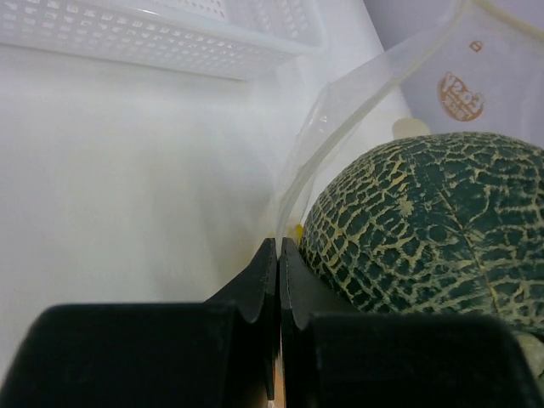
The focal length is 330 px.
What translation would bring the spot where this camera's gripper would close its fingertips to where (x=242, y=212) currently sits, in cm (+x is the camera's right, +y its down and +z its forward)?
(-3.5, -1.2, 18.9)

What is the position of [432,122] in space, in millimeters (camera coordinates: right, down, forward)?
(314, -165, 664)

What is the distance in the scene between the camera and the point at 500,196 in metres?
0.09

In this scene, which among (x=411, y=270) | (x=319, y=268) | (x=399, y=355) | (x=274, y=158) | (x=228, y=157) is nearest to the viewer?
(x=399, y=355)

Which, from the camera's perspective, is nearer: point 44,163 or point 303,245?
point 303,245

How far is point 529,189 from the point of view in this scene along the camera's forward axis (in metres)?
0.09

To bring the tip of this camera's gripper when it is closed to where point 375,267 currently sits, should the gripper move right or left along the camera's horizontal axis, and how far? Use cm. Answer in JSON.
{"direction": "right", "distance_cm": 2.8}

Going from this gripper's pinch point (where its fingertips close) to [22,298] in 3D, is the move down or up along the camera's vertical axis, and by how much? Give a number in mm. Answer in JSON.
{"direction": "down", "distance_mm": 41}

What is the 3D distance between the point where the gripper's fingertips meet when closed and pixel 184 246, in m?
0.16

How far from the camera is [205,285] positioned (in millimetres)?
288

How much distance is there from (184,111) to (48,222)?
162mm

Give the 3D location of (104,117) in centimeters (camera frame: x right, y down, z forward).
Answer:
(-14.7, -7.4, 28.0)

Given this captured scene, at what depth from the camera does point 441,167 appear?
0.328 ft

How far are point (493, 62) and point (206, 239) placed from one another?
1.953 ft

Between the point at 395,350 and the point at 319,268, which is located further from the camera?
the point at 319,268

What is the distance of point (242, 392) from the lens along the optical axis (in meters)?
0.05

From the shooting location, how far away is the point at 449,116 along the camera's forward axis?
0.64 meters

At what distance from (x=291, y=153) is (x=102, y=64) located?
217 mm

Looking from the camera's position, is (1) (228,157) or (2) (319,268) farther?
(1) (228,157)

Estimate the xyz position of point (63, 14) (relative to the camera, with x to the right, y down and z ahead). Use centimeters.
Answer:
(-13.9, -12.4, 21.4)

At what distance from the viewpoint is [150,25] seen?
0.766 ft

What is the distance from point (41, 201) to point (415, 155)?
24.7 cm

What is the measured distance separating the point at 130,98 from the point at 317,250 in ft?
0.86

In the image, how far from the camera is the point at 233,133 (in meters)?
0.36

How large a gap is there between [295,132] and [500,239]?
363 mm

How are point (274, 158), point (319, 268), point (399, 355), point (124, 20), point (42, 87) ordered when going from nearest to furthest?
point (399, 355) < point (319, 268) < point (124, 20) < point (42, 87) < point (274, 158)

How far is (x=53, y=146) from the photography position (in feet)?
0.82
